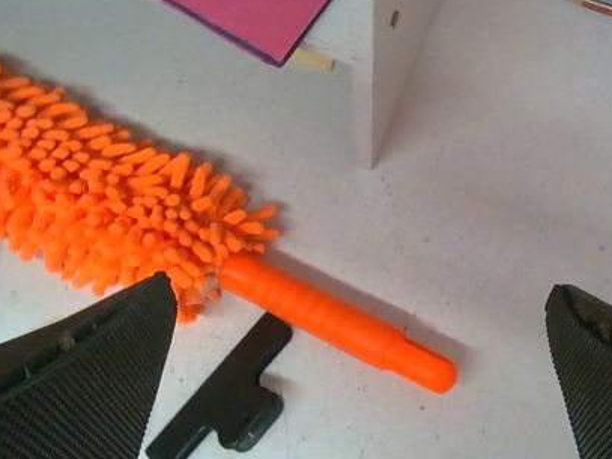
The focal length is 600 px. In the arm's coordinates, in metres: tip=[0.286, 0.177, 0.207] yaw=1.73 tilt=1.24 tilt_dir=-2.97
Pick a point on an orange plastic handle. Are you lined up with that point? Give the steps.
Orange plastic handle: at (286, 297)
Spot straight below the gripper: (372, 380)
Error right in the image ~ -0.047 m
Error up in the image ~ 0.041 m
Image right, in the arm's axes = (cos(yaw), sin(yaw)) = (cos(1.73), sin(1.73)) = (-0.159, 0.987)
Image up, in the arm's axes = (-sin(yaw), cos(yaw)) = (-0.987, -0.159)
Move = error right * image right + error up * image up = -0.047 * (-0.159, 0.987) + 0.041 * (-0.987, -0.159) = (-0.033, -0.053) m
Target = tip + move = (0.286, 0.177) + (-0.033, -0.053) = (0.253, 0.124) m
Length of the move = sqrt((-0.033)**2 + (-0.053)**2) = 0.062 m
Lined up (within 0.02 m)? 0.062 >= 0.02, so no
